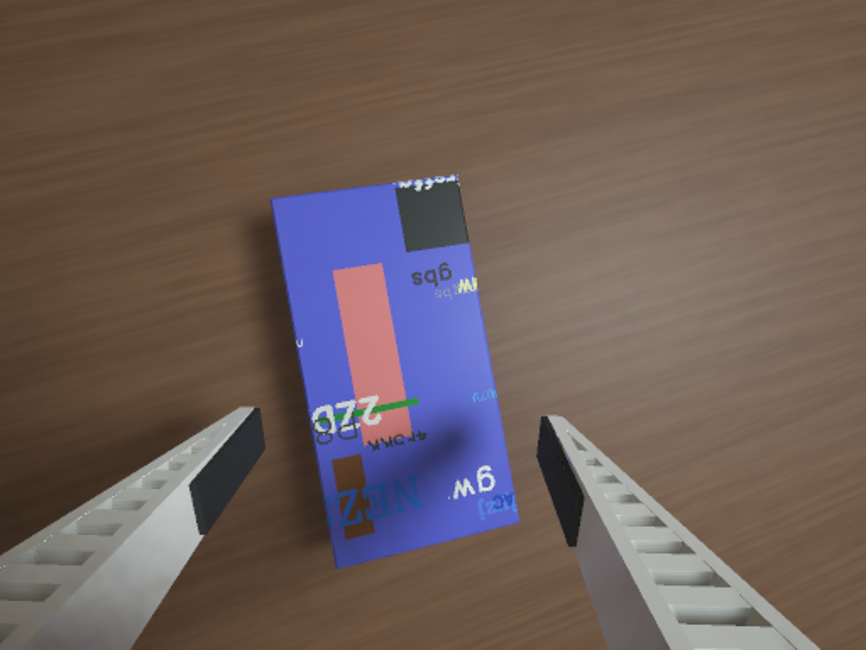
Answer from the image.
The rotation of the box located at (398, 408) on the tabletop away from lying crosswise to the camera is 80 degrees.
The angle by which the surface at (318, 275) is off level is 0 degrees.
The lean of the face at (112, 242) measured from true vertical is 90 degrees.
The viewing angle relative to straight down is 8 degrees.
